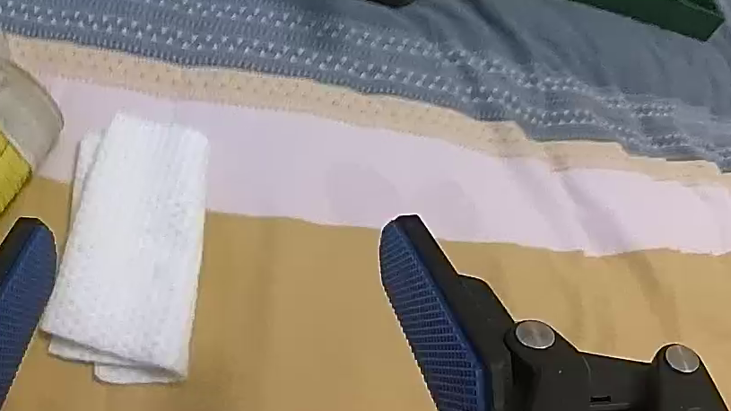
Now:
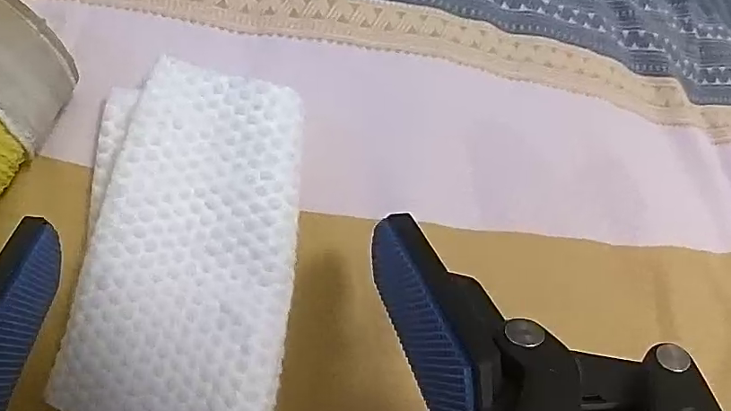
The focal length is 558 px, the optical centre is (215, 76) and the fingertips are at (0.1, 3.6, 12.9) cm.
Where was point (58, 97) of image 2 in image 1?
[51, 136]
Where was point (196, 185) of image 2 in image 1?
[139, 192]
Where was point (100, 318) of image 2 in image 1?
[80, 270]
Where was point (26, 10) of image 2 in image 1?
[34, 80]
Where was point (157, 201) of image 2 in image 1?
[114, 201]
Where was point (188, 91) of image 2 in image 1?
[134, 135]
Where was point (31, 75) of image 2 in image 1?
[36, 121]
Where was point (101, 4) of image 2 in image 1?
[75, 78]
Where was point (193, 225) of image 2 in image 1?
[137, 216]
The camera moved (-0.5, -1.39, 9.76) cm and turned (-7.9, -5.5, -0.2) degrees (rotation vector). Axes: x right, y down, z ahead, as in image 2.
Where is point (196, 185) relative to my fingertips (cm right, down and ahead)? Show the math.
Match in image 1: (139, 192)
Lens distortion: small
Corrected for the turn = (139, 192) rotated by (7.9, 5.5, 0.2) degrees = (194, 113)
Shift in y = 113 - 185 = -72 px
Pixels from centre = 113 - 76 = 37 px
Depth = (focal length × move down - pixels from centre × move ahead) / shift = (558 × (-1.39) - 37 × 9.76) / (-72) = (-775.62 - 361.12) / (-72) = -1136.74 / (-72) = 15.8 cm
Right of the camera = (x - centre x) × depth / focal length = (196 - 215) × 15.8 / 558 = -0.5 cm
Down from the camera = (y - centre y) × depth / focal length = (185 - 76) × 15.8 / 558 = 3.1 cm
Offset = (right, down, depth) - fingertips = (-0.5, 3.1, 15.8) - (0.1, 3.6, 12.9) = (-0.6, -0.5, 2.9) cm
If I closed now, would that point be between the fingertips? no
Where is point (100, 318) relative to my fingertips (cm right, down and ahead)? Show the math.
Match in image 1: (80, 270)
Lens distortion: noticeable, but triangulation still works here
Corrected for the turn = (80, 270) rotated by (7.9, 5.5, 0.2) degrees = (139, 184)
Shift in y = 184 - 318 = -134 px
Pixels from centre = 184 - 76 = 108 px
Depth = (focal length × move down - pixels from centre × move ahead) / shift = (558 × (-1.39) - 108 × 9.76) / (-134) = (-775.62 - 1054.08) / (-134) = -1829.7 / (-134) = 13.7 cm
Right of the camera ≈ -3.1 cm
Down from the camera ≈ 6.4 cm
Offset = (right, down, depth) - fingertips = (-3.1, 6.4, 13.7) - (0.1, 3.6, 12.9) = (-3.2, 2.8, 0.8) cm
If I closed now, would that point be between the fingertips? no
